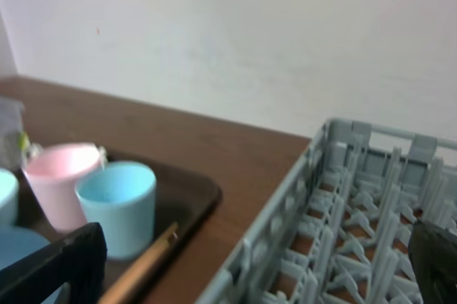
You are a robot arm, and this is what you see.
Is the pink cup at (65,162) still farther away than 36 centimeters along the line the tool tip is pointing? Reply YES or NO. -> NO
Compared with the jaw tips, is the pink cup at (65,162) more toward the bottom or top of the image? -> The pink cup at (65,162) is closer to the top edge than the jaw tips.
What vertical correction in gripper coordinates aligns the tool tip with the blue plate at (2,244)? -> It's 13.9 centimeters down in the gripper's frame.
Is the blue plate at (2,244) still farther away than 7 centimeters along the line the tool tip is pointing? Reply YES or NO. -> YES
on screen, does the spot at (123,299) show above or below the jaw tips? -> The spot at (123,299) appears below the jaw tips in the image.
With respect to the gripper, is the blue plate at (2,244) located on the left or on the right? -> From what I can see, left.
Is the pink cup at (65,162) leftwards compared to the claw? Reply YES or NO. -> YES
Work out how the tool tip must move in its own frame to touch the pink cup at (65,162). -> Move the gripper 23.9 centimeters left, 10.4 centimeters down and 24.1 centimeters forward.
